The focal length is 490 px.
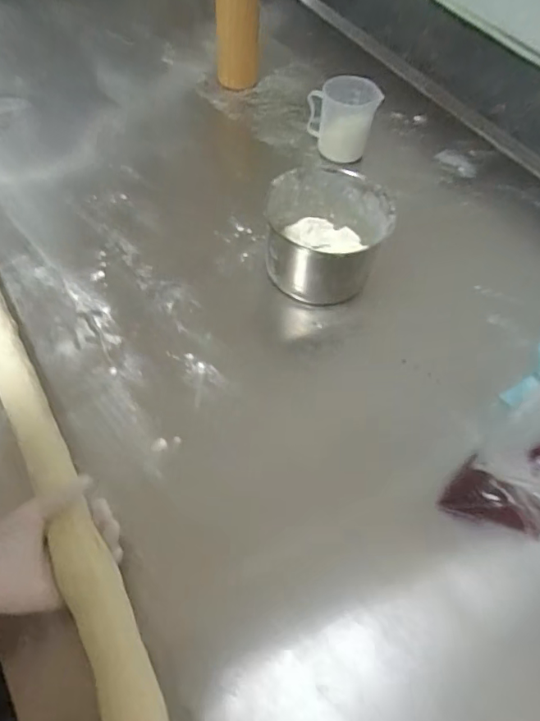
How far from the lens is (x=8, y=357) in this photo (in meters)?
0.610

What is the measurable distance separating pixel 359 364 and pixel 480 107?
0.621 m

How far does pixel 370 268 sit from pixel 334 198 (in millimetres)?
139

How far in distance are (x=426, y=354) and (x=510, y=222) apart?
0.361m

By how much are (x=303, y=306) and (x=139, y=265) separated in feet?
0.828

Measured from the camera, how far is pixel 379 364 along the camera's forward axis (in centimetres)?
64.2

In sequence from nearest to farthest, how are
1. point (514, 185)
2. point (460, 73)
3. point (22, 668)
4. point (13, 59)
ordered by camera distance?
point (22, 668)
point (514, 185)
point (460, 73)
point (13, 59)

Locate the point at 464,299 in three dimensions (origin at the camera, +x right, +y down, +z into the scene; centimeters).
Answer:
(27.9, -8.8, 70.9)

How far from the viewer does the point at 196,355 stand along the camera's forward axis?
25.49 inches

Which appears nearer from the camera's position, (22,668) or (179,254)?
(22,668)

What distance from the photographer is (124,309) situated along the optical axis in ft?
2.249

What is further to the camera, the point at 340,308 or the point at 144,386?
the point at 340,308

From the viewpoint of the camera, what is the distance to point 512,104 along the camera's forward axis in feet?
2.896

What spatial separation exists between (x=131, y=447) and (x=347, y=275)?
1.152ft

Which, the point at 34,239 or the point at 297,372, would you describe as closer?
the point at 297,372

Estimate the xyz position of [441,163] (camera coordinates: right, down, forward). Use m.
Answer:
(0.306, -0.350, 0.881)

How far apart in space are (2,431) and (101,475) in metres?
0.131

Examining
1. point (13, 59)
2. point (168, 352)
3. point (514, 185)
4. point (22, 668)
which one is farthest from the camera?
point (13, 59)

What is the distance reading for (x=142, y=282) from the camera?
28.22 inches

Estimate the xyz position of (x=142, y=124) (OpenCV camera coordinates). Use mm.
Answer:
(-258, -477, 1000)

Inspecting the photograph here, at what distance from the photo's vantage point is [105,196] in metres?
0.805

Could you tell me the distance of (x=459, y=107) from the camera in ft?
3.058

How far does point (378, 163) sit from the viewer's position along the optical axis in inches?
34.53
